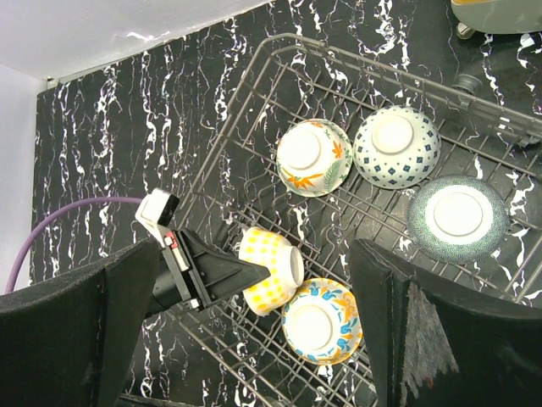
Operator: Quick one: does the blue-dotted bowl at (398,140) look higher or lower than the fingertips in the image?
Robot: The blue-dotted bowl at (398,140) is higher in the image.
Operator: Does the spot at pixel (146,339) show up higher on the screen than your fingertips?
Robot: Nope.
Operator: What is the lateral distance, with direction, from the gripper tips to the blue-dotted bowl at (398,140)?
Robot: 17.0 centimeters to the right or so.
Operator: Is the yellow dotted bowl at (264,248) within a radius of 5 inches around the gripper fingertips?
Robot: Nope.
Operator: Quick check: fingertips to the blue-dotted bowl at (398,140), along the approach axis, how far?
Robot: 24.1 centimeters ahead.
